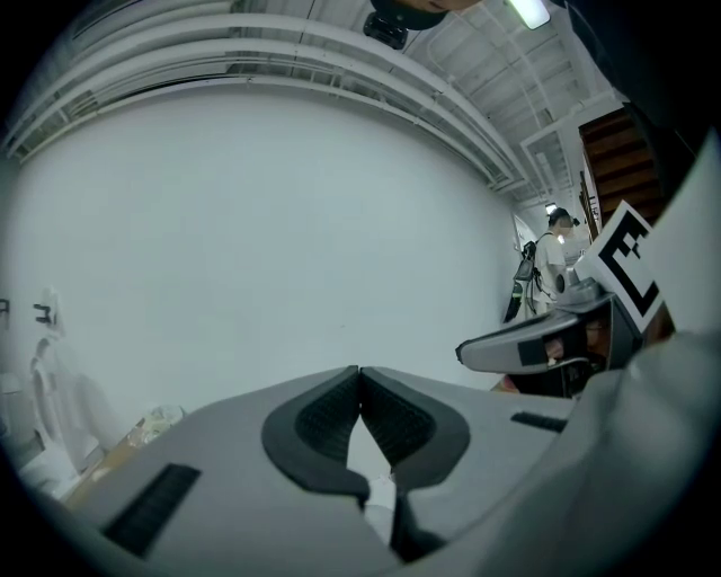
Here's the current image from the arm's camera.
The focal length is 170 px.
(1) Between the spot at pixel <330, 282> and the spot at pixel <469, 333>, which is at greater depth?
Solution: spot at pixel <469, 333>
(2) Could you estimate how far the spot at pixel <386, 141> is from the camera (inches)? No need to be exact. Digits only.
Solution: 41
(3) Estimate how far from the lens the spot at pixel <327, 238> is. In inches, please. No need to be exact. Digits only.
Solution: 30
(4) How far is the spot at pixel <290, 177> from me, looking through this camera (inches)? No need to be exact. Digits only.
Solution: 28
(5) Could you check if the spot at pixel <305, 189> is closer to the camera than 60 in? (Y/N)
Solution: Y.
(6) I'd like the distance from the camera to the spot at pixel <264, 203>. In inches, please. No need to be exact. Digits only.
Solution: 26
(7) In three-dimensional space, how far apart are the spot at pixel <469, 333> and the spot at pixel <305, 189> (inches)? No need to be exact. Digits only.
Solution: 57
